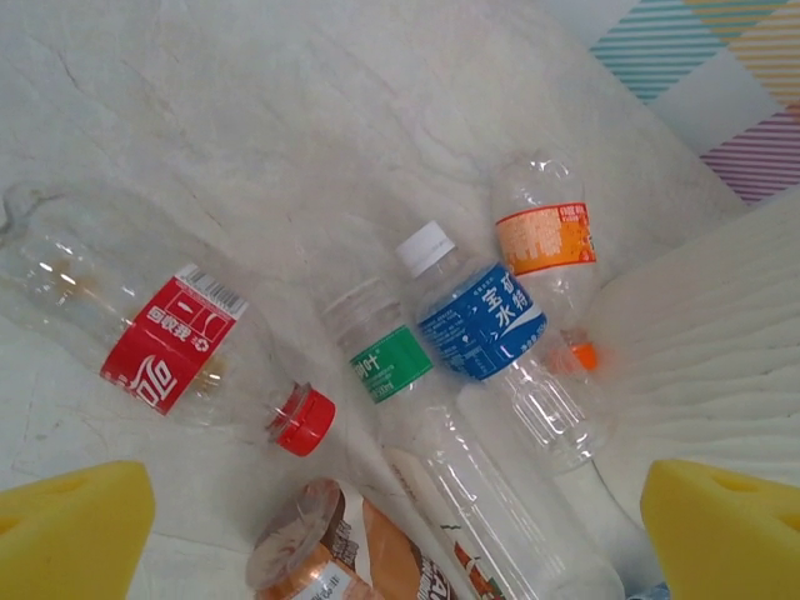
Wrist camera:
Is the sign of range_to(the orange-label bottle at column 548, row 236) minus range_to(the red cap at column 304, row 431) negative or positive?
positive
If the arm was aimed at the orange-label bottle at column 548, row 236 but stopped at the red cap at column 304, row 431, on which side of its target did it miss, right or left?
left
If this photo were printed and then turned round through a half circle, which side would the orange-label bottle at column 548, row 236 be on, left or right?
left
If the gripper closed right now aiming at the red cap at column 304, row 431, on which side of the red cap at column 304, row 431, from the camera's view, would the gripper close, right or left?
right
